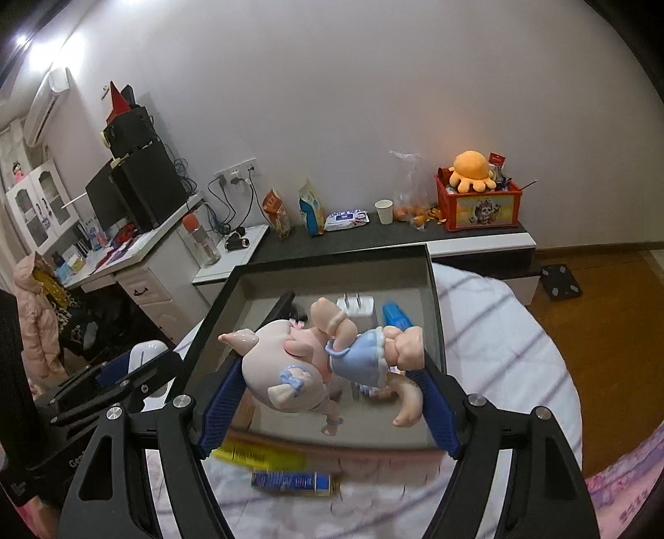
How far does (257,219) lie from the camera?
1.26 meters

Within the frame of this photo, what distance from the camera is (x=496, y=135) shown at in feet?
2.54

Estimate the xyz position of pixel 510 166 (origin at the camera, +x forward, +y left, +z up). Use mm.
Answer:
(845, -829, 534)

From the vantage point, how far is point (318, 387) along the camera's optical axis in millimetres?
93

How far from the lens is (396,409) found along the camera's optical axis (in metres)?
0.22

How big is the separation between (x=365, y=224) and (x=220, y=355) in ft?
2.95

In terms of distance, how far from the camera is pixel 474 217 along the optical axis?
2.759ft

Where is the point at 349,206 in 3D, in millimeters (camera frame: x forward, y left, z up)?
(1152, -104, 362)

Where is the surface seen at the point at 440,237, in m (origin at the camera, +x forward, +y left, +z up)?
(0.890, -0.427, 0.176)

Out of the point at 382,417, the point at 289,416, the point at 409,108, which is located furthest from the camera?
the point at 409,108

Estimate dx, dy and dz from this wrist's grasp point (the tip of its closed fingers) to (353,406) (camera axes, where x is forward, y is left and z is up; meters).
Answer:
(0.102, -0.025, -0.084)

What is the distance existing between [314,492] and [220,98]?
1.30 meters

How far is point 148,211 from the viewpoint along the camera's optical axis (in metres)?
0.90

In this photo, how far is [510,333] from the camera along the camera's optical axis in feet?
0.75

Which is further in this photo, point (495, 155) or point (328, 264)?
point (495, 155)

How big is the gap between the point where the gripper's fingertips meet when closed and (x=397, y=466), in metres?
0.14

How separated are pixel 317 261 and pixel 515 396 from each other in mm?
291

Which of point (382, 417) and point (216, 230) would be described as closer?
point (382, 417)

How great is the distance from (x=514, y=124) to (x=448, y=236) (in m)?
0.64

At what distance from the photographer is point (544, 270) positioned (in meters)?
1.05

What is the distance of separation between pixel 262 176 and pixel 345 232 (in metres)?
0.48

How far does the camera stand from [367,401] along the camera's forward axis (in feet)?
0.76

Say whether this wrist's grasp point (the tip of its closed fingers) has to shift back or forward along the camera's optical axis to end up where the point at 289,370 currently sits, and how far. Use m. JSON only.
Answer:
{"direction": "back", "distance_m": 0.041}

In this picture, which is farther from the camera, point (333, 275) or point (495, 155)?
point (495, 155)

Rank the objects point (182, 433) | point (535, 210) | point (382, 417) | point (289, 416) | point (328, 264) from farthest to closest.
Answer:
point (535, 210) → point (328, 264) → point (289, 416) → point (382, 417) → point (182, 433)

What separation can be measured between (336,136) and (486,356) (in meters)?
1.00

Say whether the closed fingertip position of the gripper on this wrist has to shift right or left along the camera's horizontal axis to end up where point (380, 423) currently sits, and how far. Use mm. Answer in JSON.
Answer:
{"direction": "right", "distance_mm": 48}
